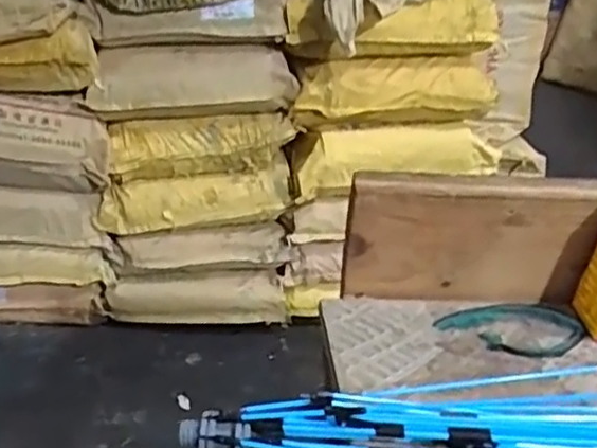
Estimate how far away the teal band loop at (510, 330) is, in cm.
49.9
